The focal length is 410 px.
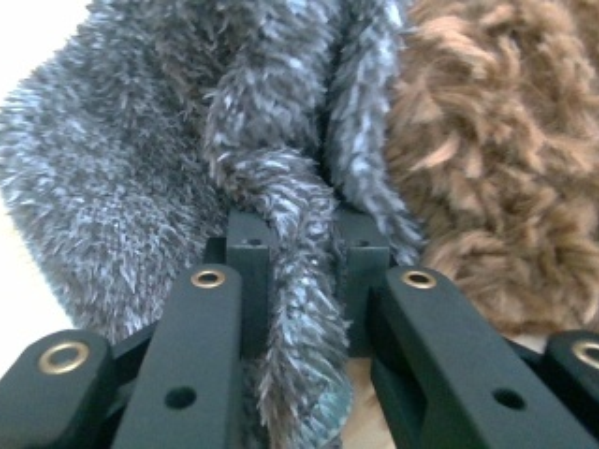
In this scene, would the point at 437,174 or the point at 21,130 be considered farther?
the point at 21,130

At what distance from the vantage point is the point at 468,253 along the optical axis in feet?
0.332

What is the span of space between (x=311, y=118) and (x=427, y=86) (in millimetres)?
28

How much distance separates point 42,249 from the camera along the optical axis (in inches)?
4.45

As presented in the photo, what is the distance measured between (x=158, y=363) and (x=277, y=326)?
3.2cm

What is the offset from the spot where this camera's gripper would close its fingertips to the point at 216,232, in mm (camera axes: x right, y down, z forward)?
(-20, 7, 13)

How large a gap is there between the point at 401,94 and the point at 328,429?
7.7 centimetres

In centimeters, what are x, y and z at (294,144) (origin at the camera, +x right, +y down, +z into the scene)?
(-0.1, -2.0, 10.2)

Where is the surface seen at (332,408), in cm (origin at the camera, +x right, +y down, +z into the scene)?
(0.6, 3.7, 8.3)

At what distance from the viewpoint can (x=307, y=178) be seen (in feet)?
0.327

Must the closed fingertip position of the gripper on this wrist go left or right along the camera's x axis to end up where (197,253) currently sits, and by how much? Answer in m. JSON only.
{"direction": "left", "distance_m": 0.025}

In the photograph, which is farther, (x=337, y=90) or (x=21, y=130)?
(x=21, y=130)

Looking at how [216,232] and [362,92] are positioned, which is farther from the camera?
[216,232]

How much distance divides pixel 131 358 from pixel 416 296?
0.169ft

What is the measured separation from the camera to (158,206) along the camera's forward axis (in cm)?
12.2

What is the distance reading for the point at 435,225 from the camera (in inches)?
4.06

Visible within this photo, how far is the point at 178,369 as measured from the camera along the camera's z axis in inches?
2.16

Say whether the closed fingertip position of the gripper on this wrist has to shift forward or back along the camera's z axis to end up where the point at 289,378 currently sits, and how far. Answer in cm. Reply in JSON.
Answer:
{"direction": "back", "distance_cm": 2.6}

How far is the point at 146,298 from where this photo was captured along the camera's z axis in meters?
0.111

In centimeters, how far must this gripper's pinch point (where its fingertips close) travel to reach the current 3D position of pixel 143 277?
4.5

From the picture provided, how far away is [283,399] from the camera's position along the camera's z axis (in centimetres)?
8.2

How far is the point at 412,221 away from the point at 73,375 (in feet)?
0.264

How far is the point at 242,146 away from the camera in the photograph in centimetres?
10.0

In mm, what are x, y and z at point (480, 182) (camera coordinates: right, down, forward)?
(42, -10, 98)

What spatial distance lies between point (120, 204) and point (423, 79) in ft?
0.298
